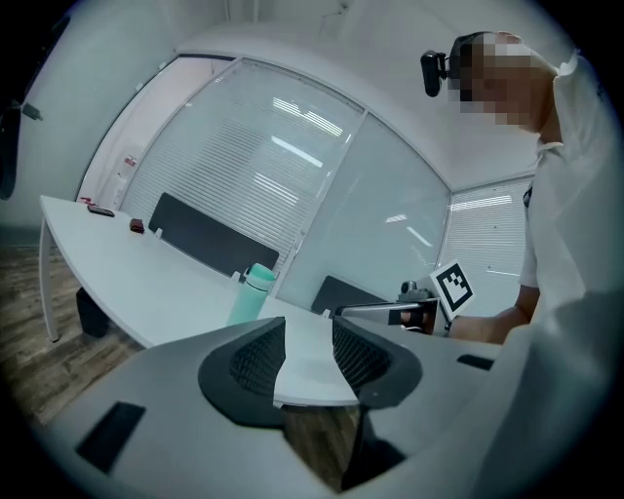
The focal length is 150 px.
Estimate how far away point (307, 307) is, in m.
0.896
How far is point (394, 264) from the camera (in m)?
1.064
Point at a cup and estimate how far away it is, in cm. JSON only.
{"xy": [251, 296], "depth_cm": 30.5}
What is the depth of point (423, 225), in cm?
114.8
